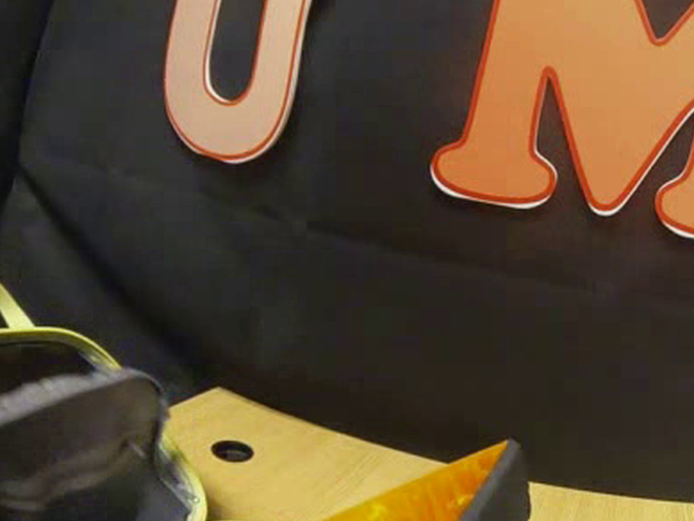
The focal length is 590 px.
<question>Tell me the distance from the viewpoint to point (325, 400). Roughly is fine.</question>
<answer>roughly 69cm</answer>
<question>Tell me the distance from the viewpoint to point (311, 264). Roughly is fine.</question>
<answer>roughly 61cm</answer>
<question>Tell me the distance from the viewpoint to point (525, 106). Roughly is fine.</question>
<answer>roughly 45cm</answer>
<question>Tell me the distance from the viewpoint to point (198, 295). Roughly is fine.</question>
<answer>roughly 71cm</answer>
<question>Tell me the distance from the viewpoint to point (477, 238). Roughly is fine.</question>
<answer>roughly 51cm</answer>
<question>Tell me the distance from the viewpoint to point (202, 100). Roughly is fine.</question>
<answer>roughly 63cm</answer>
